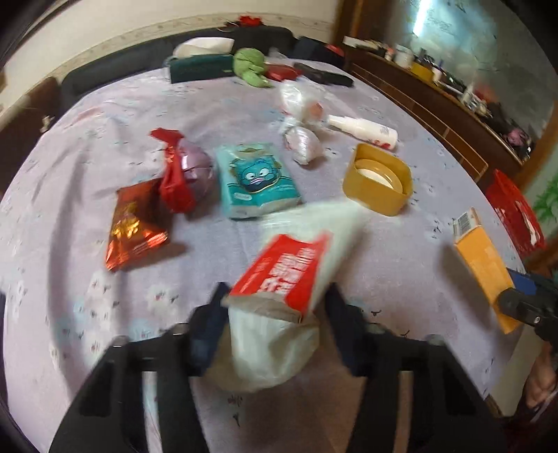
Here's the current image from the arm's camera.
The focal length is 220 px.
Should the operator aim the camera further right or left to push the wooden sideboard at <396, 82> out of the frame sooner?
left
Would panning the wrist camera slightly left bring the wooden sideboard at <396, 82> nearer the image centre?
no
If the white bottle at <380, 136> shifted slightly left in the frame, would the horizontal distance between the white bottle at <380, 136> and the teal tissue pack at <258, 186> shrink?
yes
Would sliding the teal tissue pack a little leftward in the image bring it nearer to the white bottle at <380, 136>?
no
